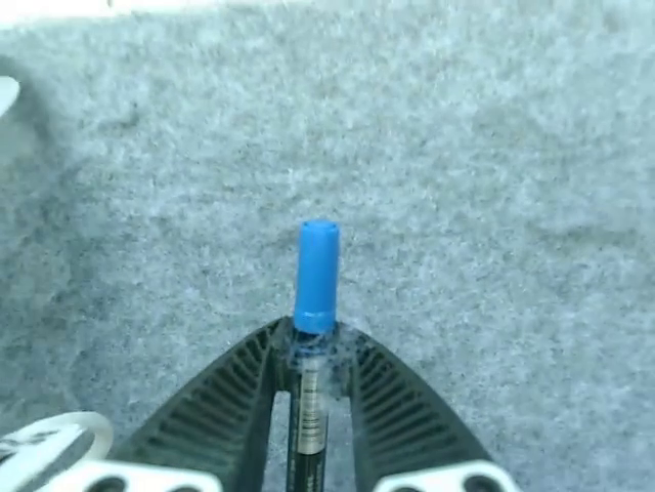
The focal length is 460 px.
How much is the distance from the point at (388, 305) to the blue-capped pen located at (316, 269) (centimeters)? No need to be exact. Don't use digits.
Five centimetres.
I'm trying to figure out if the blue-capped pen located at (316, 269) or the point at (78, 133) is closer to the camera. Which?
The blue-capped pen located at (316, 269).
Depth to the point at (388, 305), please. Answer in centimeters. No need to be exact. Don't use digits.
Sixteen centimetres.
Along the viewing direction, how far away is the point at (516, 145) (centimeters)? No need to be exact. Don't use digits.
Fifteen centimetres.
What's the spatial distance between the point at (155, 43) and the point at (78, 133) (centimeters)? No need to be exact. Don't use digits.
Four centimetres.
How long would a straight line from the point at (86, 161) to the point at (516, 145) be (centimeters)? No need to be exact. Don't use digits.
Fifteen centimetres.
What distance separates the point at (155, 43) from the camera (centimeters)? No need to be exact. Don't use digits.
Sixteen centimetres.
